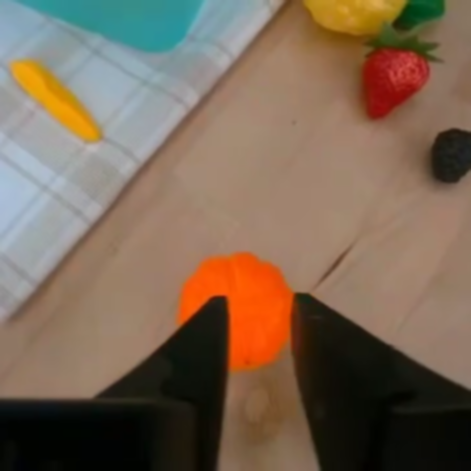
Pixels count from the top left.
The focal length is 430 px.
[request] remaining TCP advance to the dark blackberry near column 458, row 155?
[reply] about 11.5 cm
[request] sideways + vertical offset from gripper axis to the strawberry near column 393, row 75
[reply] right by 8.2 cm, then up by 6.1 cm
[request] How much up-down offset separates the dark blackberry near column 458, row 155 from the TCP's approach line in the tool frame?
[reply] up by 2.4 cm
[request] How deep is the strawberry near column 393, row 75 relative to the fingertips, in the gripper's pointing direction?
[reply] about 13.2 cm
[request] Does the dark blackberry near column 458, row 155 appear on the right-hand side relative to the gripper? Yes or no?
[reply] yes
